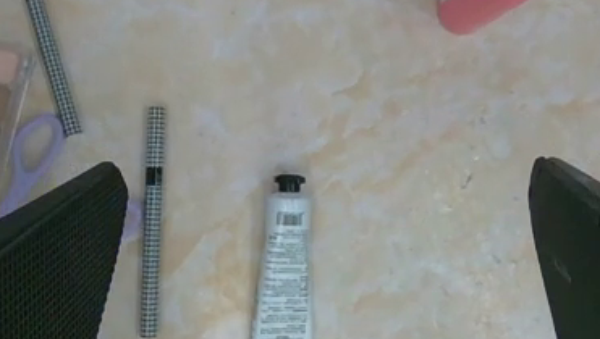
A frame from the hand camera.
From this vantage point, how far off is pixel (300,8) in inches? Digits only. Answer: 16.9
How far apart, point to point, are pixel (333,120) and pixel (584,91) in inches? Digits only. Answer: 6.8
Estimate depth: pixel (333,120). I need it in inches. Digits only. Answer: 17.0
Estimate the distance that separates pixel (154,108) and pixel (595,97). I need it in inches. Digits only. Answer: 11.4
